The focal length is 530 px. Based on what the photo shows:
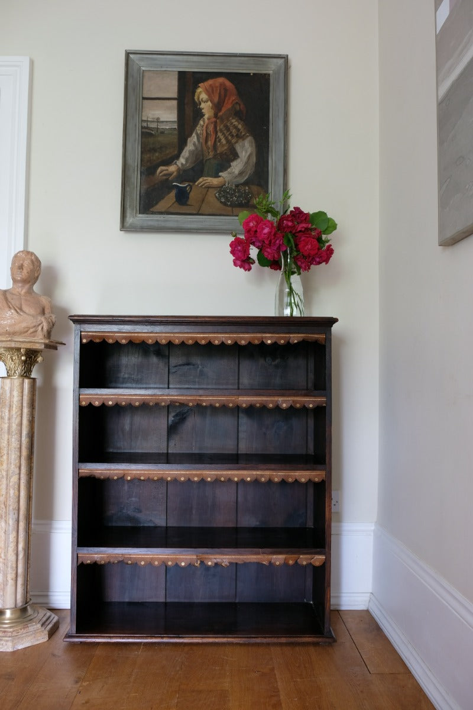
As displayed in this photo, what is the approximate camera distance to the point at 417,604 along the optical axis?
1.78m

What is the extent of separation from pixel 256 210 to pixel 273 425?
3.10 feet

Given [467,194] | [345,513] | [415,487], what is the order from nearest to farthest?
[467,194]
[415,487]
[345,513]

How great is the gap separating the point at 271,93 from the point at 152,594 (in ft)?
7.33

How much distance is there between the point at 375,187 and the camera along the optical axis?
2416mm

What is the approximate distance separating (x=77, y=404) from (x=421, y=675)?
1.46 m

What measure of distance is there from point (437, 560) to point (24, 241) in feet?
6.76

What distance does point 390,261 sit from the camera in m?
2.22

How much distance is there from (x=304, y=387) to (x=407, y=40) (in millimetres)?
1412

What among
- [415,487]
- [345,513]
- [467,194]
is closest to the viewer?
[467,194]

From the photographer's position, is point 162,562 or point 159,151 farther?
point 159,151

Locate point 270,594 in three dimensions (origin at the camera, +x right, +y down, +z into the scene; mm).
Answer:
(143, 1007, 2234)

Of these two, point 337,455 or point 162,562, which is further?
point 337,455

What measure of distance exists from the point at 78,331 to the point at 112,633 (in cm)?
111

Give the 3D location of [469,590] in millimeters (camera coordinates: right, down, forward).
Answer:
(627, 634, 1435)

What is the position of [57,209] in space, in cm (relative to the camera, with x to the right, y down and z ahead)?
(-80, -65, 238)

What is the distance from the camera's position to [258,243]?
6.90 ft

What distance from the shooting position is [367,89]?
2428 millimetres

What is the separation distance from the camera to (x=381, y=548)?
7.23 feet

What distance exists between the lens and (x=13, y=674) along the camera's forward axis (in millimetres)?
1740

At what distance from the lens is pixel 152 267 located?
2373 mm

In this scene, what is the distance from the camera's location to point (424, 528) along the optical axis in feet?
5.83

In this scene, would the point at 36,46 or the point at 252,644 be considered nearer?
the point at 252,644
